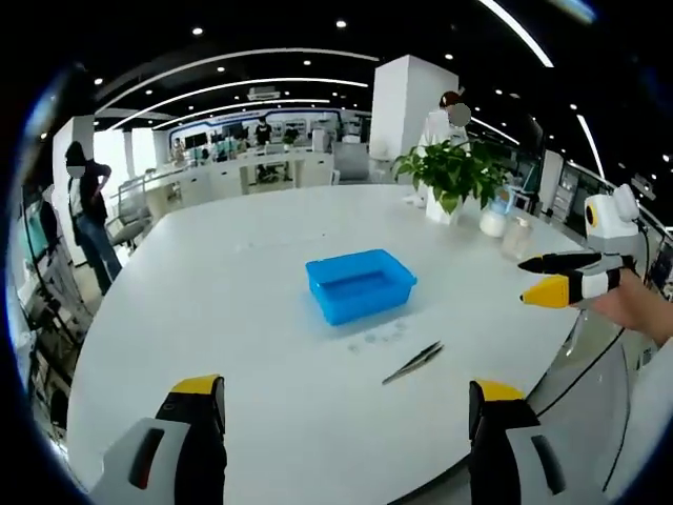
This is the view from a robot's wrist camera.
Say which is more distant from the camera: pixel column 315, row 113 or pixel column 449, row 234.
Pixel column 315, row 113
Looking at this photo, what's the depth of pixel column 163, row 229?
0.674 m
Please compare pixel column 382, row 202 and pixel column 466, row 411 and say which is nearer to the camera.
Pixel column 466, row 411
Depth of pixel column 422, row 278 from the viewer?
0.484 m
How far into the scene is pixel column 525, row 216, counting from the camera?
1.113 m
What is the distance between pixel column 466, row 411 and pixel column 449, row 234, measured point to point?
0.593 m
